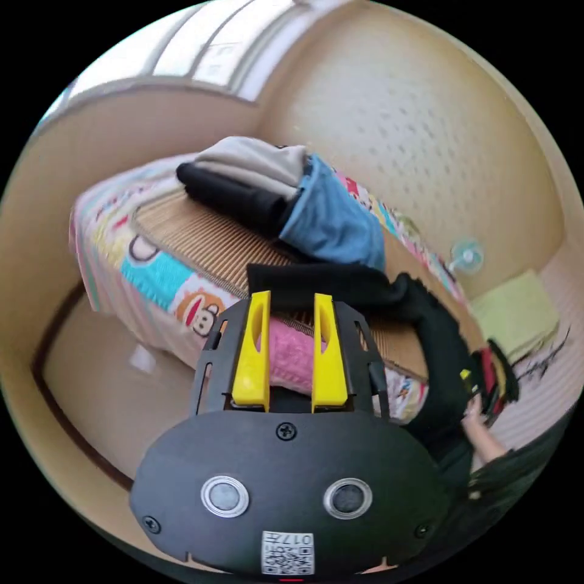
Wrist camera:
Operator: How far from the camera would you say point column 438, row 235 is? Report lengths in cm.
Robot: 149.1 centimeters, roughly.
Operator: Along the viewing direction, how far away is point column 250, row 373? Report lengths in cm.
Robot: 7.0 centimeters from the camera.
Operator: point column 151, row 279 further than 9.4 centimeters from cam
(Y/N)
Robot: Y
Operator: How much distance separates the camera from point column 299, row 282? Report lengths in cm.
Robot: It's roughly 27.7 centimeters from the lens.
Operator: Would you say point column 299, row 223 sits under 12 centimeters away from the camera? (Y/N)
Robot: N
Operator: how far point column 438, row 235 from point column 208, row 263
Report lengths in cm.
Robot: ~229.1 centimeters
